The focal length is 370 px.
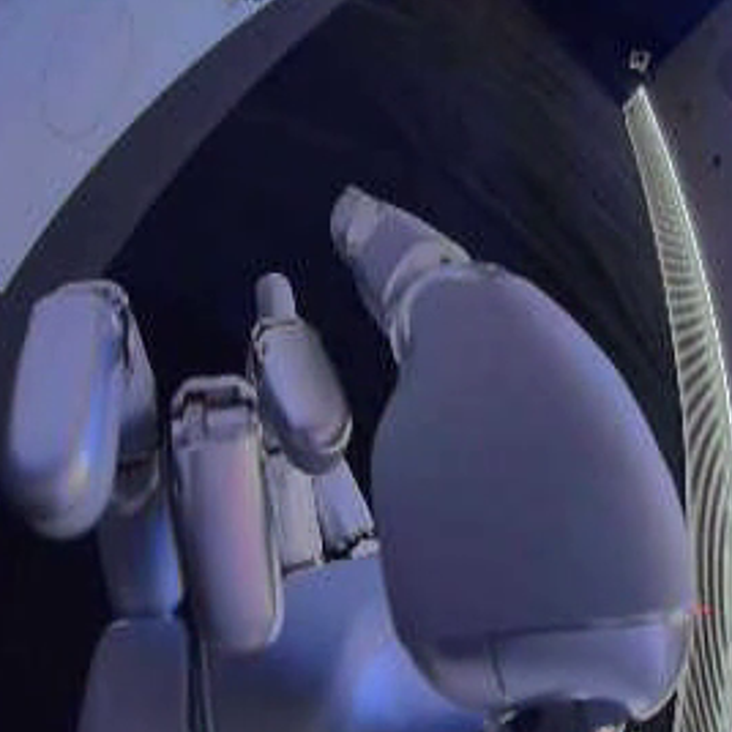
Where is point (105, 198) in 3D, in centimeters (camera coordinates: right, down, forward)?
(-18.2, -9.0, 20.8)

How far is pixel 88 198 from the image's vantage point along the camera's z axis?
190mm

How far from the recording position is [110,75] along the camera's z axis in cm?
14.7

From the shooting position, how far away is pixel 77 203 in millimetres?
181

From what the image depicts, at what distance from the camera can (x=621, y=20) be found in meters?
1.833

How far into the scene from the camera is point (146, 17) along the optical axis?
14.7cm

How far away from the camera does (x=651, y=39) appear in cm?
183.5

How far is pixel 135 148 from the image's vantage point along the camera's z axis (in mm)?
216

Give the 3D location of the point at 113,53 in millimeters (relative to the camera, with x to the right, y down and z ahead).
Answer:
(-135, -129, 140)

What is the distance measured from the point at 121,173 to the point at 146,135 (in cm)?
3.0

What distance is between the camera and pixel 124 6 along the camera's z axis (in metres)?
0.127

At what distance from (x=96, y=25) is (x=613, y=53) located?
3.304m

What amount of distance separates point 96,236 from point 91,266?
21 millimetres

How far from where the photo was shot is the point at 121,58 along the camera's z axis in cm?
14.9

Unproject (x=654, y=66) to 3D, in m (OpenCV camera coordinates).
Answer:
(2.275, -1.883, 1.971)
